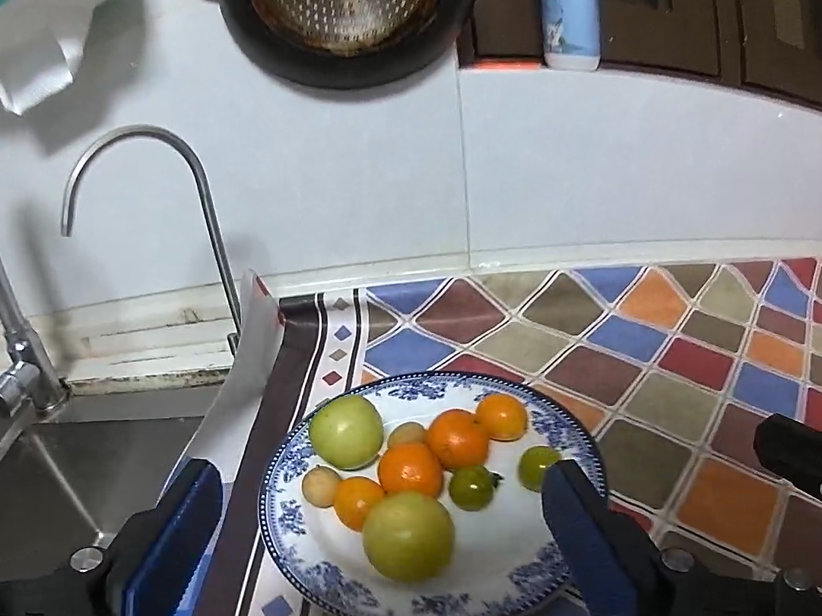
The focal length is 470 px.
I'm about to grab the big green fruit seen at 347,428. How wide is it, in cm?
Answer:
Around 4.7 centimeters across.
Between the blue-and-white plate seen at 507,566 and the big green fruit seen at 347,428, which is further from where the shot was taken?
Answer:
My answer is the big green fruit.
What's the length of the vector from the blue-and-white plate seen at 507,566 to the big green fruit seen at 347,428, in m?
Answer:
Close to 0.128 meters.
